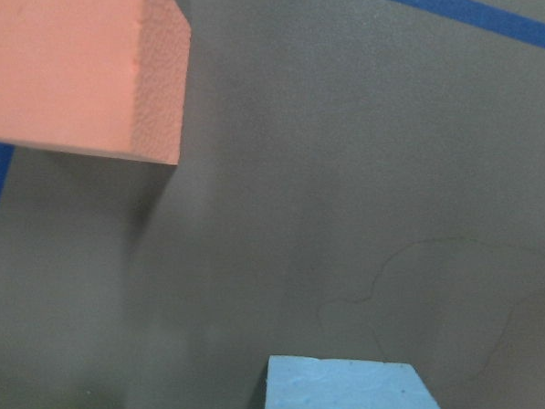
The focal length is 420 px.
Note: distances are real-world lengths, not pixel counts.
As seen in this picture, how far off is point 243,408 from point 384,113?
145 millimetres

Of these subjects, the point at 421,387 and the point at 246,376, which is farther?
the point at 246,376

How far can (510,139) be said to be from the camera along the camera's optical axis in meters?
0.181

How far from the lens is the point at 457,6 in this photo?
179 mm

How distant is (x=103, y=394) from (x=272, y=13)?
0.607 ft

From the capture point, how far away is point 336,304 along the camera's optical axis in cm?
18.6

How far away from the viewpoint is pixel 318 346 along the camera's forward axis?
187 millimetres

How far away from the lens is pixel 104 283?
0.617 ft

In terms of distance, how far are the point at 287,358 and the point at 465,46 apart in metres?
0.156

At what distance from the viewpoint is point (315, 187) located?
184 mm

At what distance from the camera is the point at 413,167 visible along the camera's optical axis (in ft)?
0.599

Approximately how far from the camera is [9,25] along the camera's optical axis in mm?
124

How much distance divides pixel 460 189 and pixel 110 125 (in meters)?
0.143

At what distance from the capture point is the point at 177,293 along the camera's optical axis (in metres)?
0.188

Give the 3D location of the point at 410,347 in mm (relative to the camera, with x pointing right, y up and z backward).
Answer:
(61, -63, -187)

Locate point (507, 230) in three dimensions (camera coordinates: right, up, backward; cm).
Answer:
(10.2, -1.1, -18.3)

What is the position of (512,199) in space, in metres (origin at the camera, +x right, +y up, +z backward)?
(0.104, 0.002, -0.182)

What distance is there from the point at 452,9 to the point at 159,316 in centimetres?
18.5

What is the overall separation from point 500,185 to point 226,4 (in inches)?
5.60

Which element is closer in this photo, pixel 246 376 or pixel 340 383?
pixel 340 383
